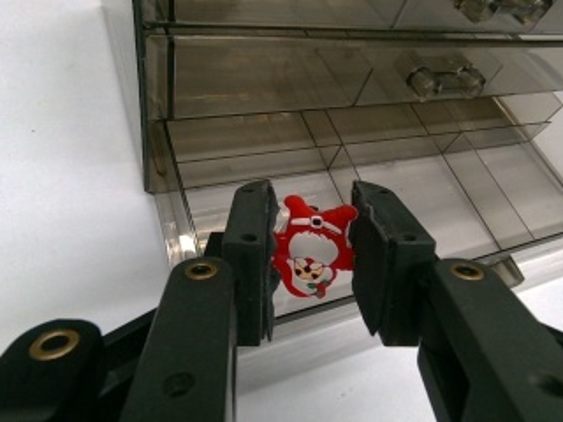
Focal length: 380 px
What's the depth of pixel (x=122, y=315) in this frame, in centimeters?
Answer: 12.5 centimeters from the camera.
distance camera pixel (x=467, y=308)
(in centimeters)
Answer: 6.1 centimeters.
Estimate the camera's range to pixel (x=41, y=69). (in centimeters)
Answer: It's roughly 17.4 centimeters from the lens.
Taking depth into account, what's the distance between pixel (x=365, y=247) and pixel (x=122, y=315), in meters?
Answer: roughly 0.083 meters
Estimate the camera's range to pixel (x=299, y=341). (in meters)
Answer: It's roughly 0.134 meters from the lens.
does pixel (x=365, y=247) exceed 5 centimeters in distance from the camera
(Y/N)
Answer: Y
